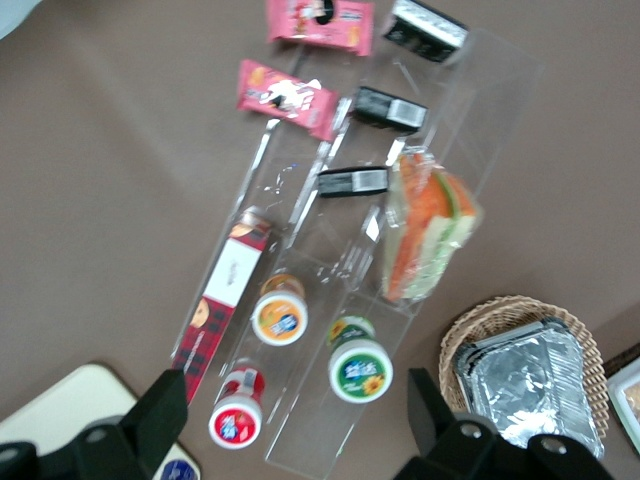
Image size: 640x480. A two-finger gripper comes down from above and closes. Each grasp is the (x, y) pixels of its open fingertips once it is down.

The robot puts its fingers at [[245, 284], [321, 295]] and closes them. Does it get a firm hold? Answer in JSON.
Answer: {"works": true}

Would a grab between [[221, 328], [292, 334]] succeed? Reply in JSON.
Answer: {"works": false, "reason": "finger_hits_object"}

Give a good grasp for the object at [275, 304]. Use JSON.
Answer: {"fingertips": [[247, 303], [314, 314]]}

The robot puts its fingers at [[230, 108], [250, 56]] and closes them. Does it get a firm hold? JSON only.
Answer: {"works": false, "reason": "slips"}

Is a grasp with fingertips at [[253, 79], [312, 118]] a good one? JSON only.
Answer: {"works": false, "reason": "too_narrow"}

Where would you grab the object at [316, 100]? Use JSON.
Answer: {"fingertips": [[279, 129], [297, 74]]}

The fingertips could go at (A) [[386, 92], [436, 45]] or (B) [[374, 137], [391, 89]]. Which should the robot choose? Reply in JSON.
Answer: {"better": "B", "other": "finger_hits_object"}

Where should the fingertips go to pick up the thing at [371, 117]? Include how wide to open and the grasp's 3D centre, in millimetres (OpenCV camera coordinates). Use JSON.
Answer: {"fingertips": [[375, 138], [391, 89]], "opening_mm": 53, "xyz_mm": [63, -136, 412]}

